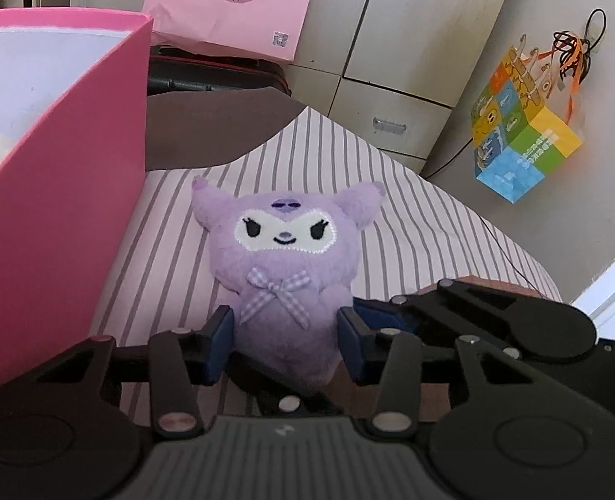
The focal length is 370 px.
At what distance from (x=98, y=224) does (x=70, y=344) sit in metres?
0.053

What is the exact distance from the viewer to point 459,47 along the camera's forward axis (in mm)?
784

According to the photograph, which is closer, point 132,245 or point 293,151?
point 132,245

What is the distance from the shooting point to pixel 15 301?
7.5 centimetres

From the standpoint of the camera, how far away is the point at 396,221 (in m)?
0.277

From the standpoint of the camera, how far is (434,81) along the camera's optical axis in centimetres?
86.4

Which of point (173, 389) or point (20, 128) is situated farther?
point (20, 128)

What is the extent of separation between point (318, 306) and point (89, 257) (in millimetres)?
102

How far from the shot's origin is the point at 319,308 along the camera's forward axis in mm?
159

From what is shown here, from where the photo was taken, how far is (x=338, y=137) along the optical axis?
34.2 cm

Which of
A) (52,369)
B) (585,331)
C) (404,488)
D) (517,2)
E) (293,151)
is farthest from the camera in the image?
(517,2)

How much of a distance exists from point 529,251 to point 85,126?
2.384ft

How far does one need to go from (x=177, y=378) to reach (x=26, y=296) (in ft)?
0.172

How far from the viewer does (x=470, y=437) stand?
2.21 inches

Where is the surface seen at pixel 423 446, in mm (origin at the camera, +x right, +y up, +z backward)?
(22, -36, -58)

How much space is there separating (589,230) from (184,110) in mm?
617

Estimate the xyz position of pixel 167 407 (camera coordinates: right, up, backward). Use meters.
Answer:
(-0.028, -0.032, -0.065)

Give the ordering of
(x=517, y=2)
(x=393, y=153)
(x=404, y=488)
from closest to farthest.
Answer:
(x=404, y=488) → (x=517, y=2) → (x=393, y=153)

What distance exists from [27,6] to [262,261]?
0.708 metres

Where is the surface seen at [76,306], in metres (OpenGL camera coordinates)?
(-0.093, -0.024, -0.126)

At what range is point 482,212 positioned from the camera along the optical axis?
2.611 ft

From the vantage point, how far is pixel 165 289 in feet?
0.580

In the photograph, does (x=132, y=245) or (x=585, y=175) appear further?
(x=585, y=175)
